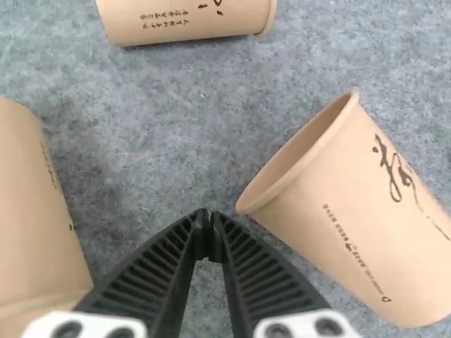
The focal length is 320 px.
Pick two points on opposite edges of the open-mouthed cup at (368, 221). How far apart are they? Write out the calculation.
Real span ≈ 5.5 cm
Opposite edges: (330, 275), (409, 166)
Span in pixels = √((409 − 330)² + (275 − 166)²) = 135 px
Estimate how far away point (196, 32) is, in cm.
17.2
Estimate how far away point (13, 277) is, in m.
0.099
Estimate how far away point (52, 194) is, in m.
0.123
